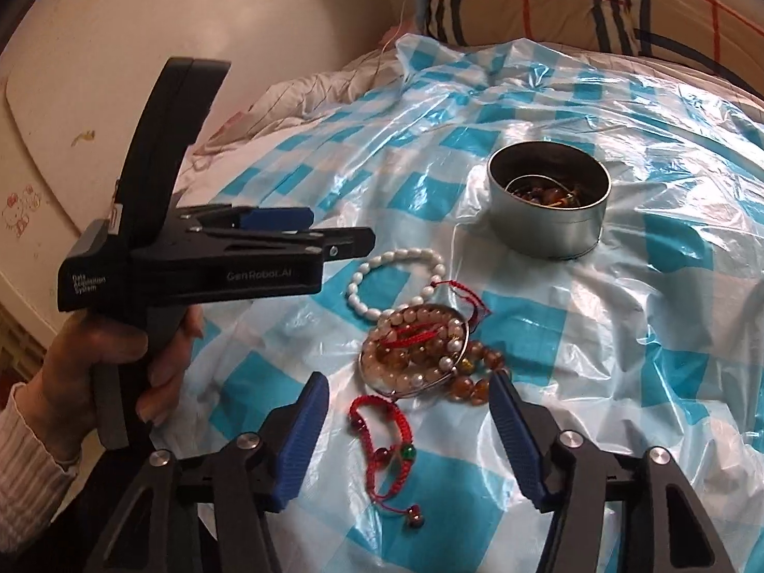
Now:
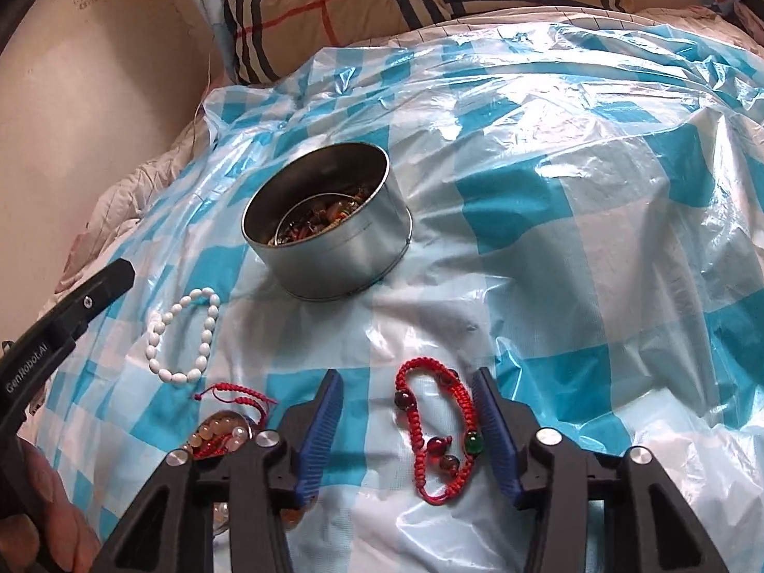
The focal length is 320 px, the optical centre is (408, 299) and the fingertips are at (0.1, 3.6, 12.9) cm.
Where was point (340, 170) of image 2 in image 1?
[562, 166]
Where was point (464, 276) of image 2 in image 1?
[635, 280]
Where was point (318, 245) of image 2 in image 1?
[546, 216]
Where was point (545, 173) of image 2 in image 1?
[703, 236]
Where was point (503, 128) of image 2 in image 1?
[680, 189]
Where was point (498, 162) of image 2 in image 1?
[674, 214]
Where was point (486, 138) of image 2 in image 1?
[668, 191]
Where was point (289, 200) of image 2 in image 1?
[516, 169]
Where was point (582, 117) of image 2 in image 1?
[734, 206]
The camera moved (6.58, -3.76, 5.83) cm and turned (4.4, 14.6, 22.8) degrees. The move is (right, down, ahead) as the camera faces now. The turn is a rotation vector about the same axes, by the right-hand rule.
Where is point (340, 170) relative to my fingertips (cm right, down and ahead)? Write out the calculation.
In image 1: (562, 166)
Lens distortion: too large to triangulate
Depth by eye ≈ 20.5 cm
Right of the camera ≈ -4.7 cm
Down from the camera ≈ -8.9 cm
Offset = (right, down, depth) − fingertips = (-4.7, -8.9, 20.5) − (0.1, 3.6, 12.9) = (-4.8, -12.5, 7.6) cm
Between the fingers? no
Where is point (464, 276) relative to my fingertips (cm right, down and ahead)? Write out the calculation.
In image 1: (635, 280)
Lens distortion: too large to triangulate
Depth by eye ≈ 15.3 cm
Right of the camera = (x − centre x) × depth / focal length = (464 − 408) × 15.3 / 320 = 2.7 cm
Down from the camera = (y − centre y) × depth / focal length = (276 − 299) × 15.3 / 320 = -1.1 cm
Offset = (right, down, depth) − fingertips = (2.7, -1.1, 15.3) − (0.1, 3.6, 12.9) = (2.6, -4.7, 2.4) cm
Between the fingers? no
